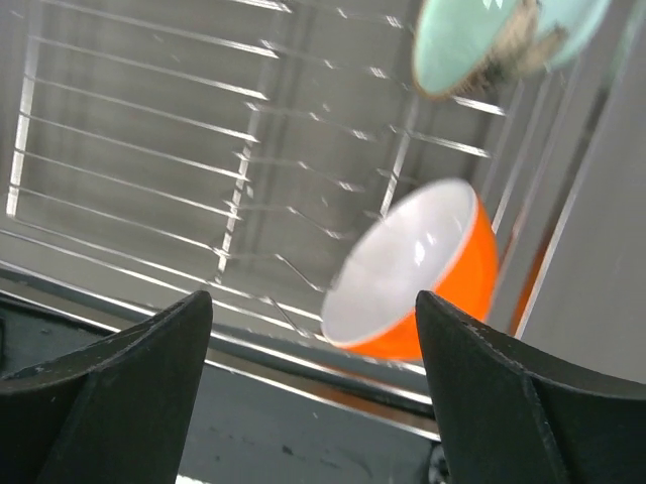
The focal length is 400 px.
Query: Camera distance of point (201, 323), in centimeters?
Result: 13.3 centimeters
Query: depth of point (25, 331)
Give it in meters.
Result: 0.377 meters
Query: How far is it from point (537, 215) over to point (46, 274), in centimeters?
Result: 42.8 centimeters
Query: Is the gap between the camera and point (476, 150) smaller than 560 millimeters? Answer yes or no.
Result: Yes
